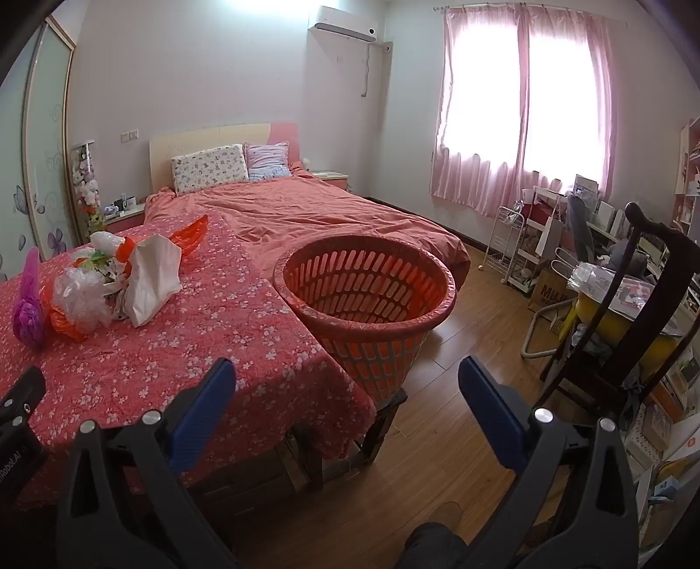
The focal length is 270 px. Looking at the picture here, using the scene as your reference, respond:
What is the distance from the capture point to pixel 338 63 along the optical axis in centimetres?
231.5

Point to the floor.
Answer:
(459, 394)

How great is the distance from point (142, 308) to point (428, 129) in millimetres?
3058

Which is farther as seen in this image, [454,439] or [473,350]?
[473,350]

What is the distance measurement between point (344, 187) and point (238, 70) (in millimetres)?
1729

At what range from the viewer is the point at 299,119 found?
8.082ft

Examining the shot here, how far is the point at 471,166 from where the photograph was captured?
7.282 ft

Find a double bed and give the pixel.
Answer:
[306,209]

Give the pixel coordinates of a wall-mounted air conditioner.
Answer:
(342, 23)

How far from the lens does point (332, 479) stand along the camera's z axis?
736mm

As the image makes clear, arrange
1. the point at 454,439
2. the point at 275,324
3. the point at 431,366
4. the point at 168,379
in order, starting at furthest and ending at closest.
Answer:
the point at 431,366 → the point at 454,439 → the point at 275,324 → the point at 168,379

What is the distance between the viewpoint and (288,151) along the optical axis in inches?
96.75

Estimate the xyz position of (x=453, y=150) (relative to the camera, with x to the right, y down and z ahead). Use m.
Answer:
(1.052, -1.373, 2.324)

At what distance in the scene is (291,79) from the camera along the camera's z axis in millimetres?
2153

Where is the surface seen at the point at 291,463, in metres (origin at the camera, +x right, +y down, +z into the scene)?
(-0.201, 0.617, 0.778)

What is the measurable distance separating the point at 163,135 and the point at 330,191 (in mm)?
1690

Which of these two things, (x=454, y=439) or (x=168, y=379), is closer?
(x=168, y=379)

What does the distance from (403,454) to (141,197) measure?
277.5 centimetres

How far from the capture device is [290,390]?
0.757 ft

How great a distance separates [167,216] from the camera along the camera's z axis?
1406mm
